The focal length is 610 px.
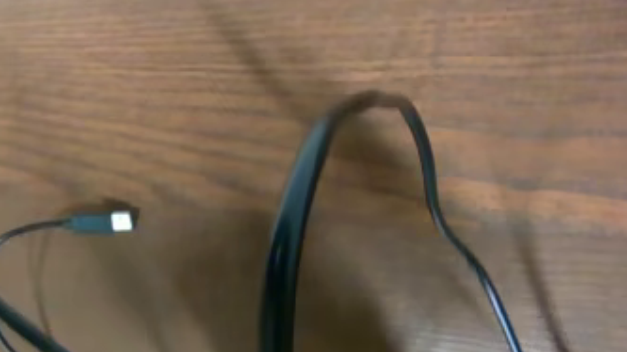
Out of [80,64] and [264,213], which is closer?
[264,213]

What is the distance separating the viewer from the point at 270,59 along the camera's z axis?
0.380 meters

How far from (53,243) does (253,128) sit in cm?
17.8

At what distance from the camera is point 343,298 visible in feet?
1.090

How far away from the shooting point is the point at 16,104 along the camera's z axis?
469 mm

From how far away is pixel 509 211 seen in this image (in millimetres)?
307

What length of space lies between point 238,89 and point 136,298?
151 millimetres

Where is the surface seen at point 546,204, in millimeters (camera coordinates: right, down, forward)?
(110, 14, 301)

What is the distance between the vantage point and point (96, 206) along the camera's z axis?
416 mm

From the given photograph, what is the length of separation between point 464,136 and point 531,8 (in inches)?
2.81

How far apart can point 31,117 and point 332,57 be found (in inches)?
9.84

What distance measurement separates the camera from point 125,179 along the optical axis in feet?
1.344

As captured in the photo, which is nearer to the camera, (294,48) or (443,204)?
(443,204)

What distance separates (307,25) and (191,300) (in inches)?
7.17

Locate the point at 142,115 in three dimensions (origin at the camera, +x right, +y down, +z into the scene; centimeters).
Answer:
(-11.8, -4.1, 41.3)

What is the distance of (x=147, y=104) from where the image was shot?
413mm

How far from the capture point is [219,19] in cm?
40.1

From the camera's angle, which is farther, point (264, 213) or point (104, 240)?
point (104, 240)

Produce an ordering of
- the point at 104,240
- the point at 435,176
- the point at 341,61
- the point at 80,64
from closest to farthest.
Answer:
the point at 435,176
the point at 341,61
the point at 104,240
the point at 80,64

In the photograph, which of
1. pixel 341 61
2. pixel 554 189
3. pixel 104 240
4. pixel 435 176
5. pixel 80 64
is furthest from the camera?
pixel 80 64

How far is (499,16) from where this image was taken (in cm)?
32.7

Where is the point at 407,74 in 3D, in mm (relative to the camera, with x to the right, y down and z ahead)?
(50, -55, 342)

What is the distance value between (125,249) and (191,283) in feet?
0.193
